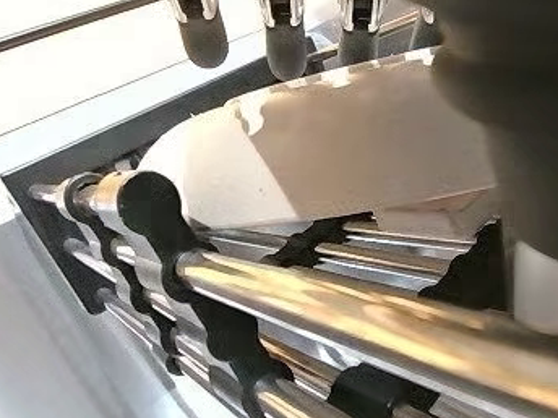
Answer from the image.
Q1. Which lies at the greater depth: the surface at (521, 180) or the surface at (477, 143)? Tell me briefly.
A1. The surface at (477, 143) is more distant.

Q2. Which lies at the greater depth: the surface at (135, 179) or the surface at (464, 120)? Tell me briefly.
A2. The surface at (135, 179) is more distant.

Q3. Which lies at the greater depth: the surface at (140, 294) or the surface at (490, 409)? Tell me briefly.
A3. The surface at (140, 294) is more distant.

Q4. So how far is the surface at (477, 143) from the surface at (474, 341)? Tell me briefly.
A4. Looks like 2.4in.

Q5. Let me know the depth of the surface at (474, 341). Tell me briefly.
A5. 2.7in, roughly.

